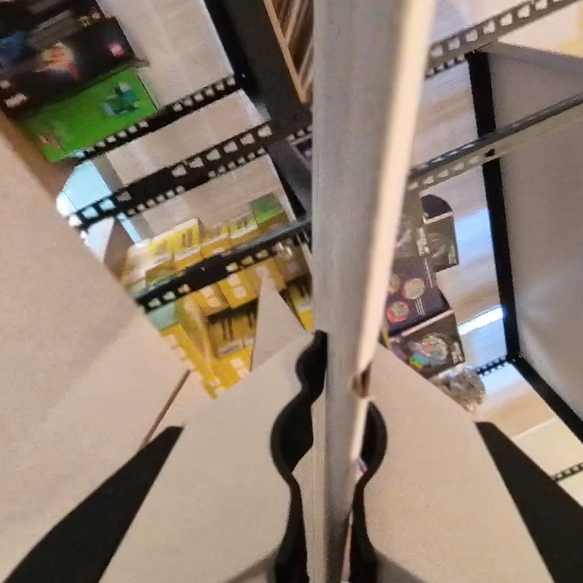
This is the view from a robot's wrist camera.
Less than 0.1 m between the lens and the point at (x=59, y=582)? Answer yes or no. yes
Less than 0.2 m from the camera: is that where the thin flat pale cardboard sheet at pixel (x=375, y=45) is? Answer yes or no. yes
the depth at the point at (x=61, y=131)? 1.164 m, roughly.
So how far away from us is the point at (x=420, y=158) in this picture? Approximately 1.558 m.
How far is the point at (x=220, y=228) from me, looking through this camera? It's about 1.311 m away.
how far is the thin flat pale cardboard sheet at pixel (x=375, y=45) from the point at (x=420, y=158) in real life Around 1.580 m, point to point.
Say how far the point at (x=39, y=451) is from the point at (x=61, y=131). My estimate is 1.137 m.
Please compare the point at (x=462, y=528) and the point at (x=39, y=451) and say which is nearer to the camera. The nearer one is the point at (x=462, y=528).
